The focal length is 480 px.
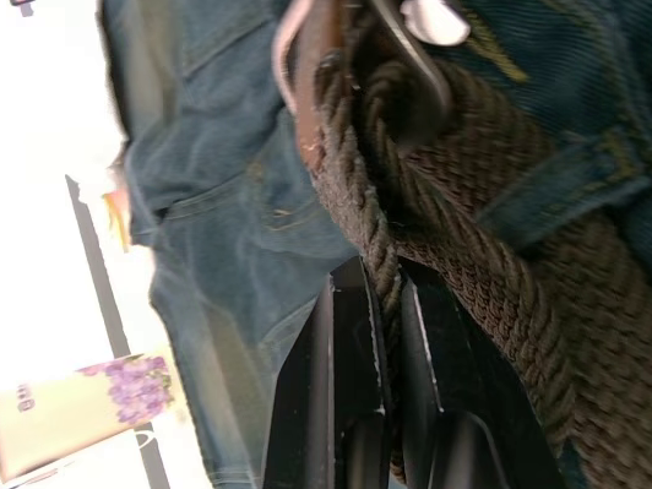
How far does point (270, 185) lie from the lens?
22.3 cm

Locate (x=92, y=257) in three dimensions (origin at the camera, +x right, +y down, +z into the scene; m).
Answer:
(-0.390, 0.023, 0.815)

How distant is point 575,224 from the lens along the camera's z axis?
0.10 m

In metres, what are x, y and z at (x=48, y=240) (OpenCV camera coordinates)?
(-0.464, -0.006, 0.814)

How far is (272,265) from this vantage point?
24.1 centimetres

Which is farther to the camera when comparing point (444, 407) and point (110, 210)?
point (110, 210)

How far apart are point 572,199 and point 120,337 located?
0.79 metres

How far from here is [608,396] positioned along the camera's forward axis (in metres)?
0.09

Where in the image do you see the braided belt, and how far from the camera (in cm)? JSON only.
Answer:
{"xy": [487, 193], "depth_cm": 11.0}

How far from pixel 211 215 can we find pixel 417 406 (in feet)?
0.77

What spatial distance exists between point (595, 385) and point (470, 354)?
0.04m

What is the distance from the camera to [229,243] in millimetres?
273

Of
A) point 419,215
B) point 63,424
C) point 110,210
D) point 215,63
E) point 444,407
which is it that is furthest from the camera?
point 110,210

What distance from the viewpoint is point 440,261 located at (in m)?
0.10

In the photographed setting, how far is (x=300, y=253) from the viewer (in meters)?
0.22

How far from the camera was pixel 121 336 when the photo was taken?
777mm

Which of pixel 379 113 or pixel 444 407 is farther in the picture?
pixel 379 113

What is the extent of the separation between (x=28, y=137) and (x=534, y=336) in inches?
22.99
